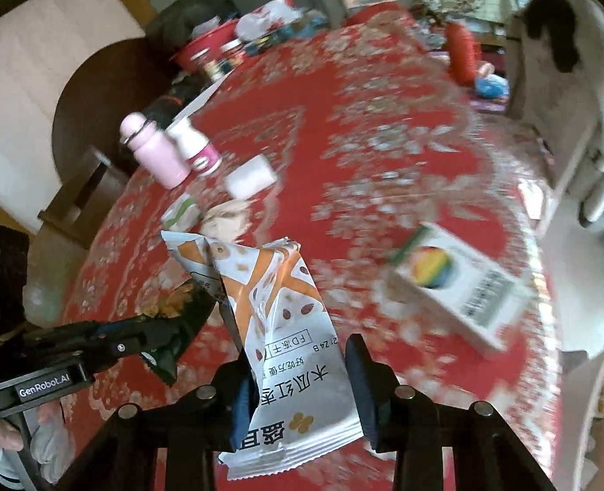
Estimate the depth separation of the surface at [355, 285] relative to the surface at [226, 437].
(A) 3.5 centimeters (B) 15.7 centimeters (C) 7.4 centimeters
B
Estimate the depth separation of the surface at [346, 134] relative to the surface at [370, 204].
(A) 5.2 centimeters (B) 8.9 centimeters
B
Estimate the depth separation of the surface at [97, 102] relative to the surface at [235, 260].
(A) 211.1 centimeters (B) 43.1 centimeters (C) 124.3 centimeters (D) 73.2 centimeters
D
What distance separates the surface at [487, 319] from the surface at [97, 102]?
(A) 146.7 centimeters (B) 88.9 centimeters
A
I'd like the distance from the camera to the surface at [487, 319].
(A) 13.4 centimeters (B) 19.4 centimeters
A
